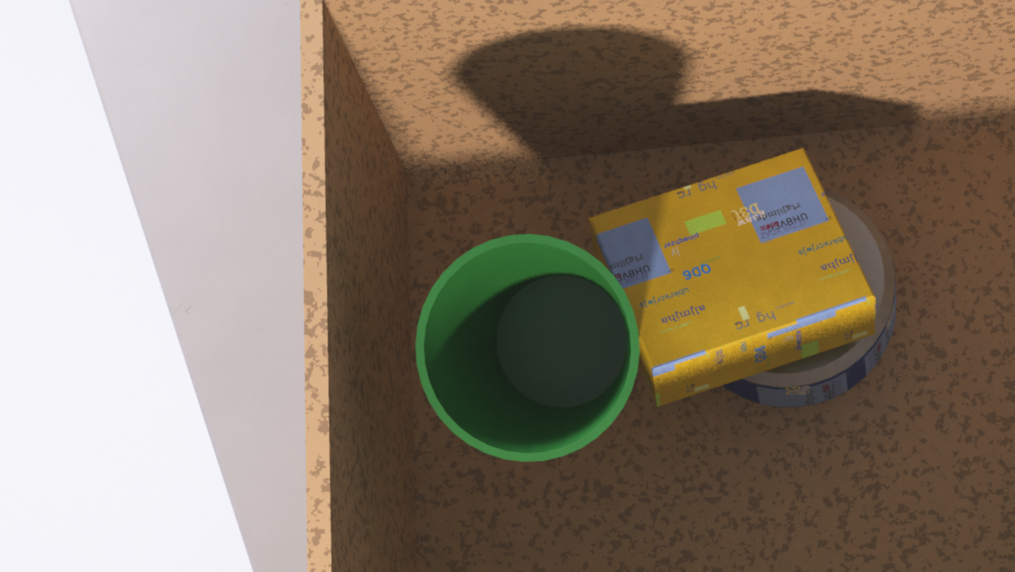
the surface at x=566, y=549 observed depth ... 1.09 m
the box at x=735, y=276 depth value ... 1.04 m
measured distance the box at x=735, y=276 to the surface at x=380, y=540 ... 0.17 m
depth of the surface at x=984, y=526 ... 1.07 m
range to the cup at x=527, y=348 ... 1.04 m
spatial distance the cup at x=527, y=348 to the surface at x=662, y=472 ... 0.10 m
